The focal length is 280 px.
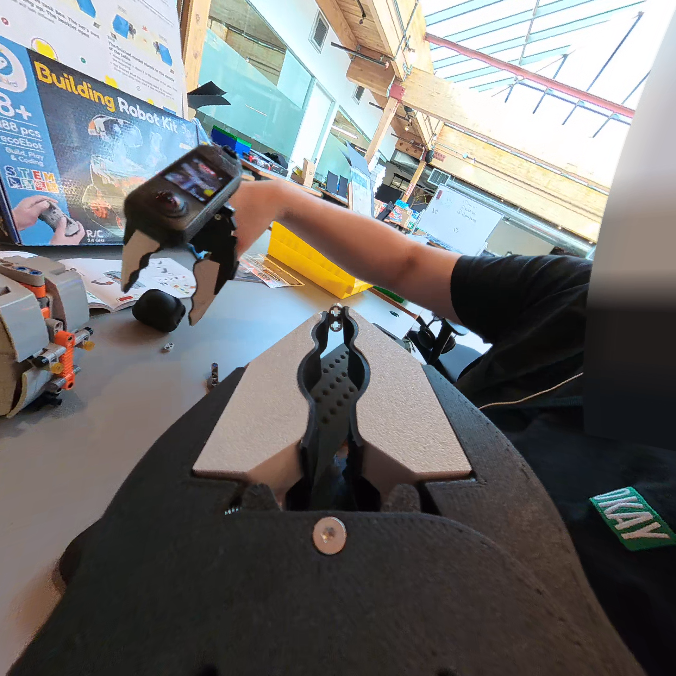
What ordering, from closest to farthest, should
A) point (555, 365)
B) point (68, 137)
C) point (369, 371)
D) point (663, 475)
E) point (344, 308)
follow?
point (369, 371) < point (344, 308) < point (663, 475) < point (555, 365) < point (68, 137)

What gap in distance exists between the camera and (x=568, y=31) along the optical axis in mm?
4767

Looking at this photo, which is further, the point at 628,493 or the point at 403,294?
the point at 403,294

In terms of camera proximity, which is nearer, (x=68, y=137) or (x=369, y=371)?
(x=369, y=371)

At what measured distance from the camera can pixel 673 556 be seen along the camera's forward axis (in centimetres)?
16.7

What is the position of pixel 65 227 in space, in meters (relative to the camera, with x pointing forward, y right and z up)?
(0.394, -0.379, 0.153)

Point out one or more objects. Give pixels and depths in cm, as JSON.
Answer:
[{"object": "blue kit box", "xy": [91, 164], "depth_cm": 40.8}, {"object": "cap", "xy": [153, 316], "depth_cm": 35.1}, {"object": "grey table", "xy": [128, 420], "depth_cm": 25.8}, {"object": "yellow tray", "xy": [311, 263], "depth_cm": 76.7}]

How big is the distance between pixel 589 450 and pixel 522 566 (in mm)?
264

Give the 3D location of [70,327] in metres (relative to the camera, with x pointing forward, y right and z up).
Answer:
(0.219, -0.207, 0.008)

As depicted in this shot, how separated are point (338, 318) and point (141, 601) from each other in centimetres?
11.7

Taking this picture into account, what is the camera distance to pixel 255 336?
0.455 metres

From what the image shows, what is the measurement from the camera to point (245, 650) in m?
0.039

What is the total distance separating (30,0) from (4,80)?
0.170m

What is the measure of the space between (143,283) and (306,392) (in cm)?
45.5

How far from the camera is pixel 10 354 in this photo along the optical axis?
0.185m

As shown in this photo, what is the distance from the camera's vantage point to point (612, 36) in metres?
4.511

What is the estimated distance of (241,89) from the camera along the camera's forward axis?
451.6 cm

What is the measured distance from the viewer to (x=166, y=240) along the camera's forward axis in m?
0.209
